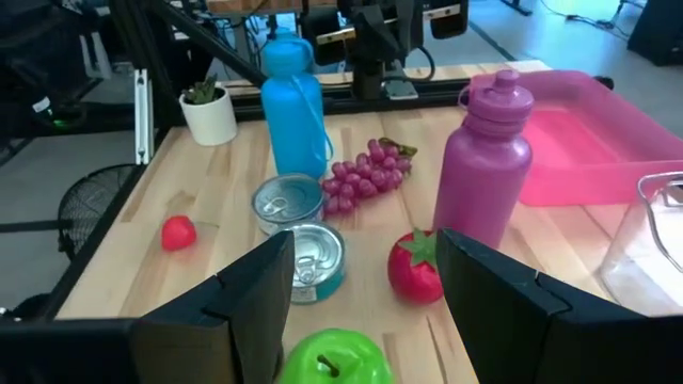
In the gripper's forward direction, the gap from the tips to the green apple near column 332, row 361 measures 0.079 m.
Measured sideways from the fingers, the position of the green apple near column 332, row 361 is 0.016 m to the left.
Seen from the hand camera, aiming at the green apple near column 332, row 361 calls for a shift down.
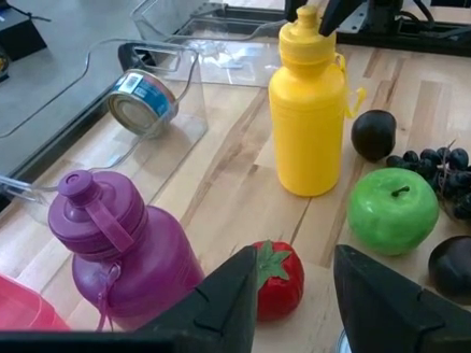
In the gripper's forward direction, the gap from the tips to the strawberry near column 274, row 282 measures 0.138 m.
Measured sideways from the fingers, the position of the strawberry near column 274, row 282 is 0.004 m to the left.
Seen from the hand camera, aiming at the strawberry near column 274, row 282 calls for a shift down.
